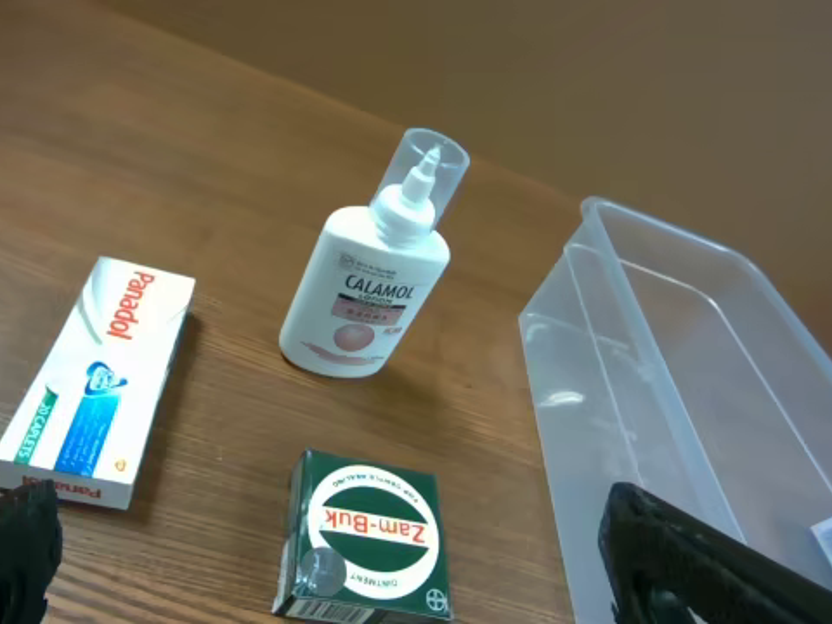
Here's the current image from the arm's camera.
Measure the gap from the fingertips to the small white bottle.
Answer:
17 centimeters
What's the distance from the claw tips to the small dark green Zam-Buk box @ 364,557?
Answer:
14 centimeters
What advance is still needed to bring the fingertips level with the white Panadol box @ 73,442?
Answer:
10 centimeters
Compared with the jaws, is the white Panadol box @ 73,442 on the left or the right?
Answer:
left
